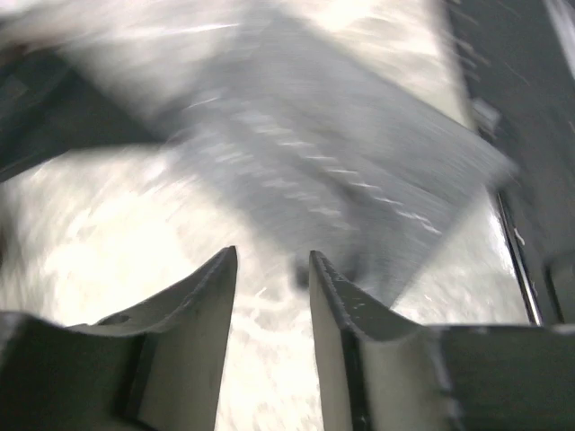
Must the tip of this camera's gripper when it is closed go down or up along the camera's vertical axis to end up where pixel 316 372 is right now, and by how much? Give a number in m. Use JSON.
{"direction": "down", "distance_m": 0.113}

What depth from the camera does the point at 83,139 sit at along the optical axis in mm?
190

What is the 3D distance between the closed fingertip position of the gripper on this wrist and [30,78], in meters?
0.14

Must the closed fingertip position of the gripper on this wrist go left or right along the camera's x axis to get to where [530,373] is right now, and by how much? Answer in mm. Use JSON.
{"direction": "right", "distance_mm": 27}

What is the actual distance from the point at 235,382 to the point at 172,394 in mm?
288

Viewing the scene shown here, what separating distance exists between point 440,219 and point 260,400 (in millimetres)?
226

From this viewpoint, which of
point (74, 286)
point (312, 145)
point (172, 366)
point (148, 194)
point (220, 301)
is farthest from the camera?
point (74, 286)

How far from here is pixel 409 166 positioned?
0.27 m

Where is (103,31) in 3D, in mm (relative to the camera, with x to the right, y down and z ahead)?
(-194, -198, 370)

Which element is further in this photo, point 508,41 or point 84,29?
point 84,29

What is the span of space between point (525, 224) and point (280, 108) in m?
0.21

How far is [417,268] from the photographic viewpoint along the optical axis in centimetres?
27.0

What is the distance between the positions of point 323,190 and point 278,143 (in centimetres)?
5.8

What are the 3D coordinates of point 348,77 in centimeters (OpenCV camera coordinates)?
(5.0, -11.3, 28.2)

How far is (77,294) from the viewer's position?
1.311 ft

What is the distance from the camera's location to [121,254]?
37.3 cm

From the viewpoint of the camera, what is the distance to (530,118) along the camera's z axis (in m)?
0.24

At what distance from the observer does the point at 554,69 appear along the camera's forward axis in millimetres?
231

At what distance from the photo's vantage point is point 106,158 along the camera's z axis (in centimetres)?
37.5

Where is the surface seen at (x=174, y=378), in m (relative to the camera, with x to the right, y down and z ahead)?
(-0.023, 0.033, 0.071)

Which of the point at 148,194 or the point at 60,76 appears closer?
the point at 60,76

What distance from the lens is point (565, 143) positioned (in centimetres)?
23.1

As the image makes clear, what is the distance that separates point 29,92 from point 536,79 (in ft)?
0.99

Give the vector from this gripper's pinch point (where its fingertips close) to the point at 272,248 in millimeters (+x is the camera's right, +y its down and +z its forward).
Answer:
(-6, 9, 162)

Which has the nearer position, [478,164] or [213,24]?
[478,164]

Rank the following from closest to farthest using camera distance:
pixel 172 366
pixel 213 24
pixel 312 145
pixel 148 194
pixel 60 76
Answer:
pixel 172 366
pixel 60 76
pixel 312 145
pixel 213 24
pixel 148 194
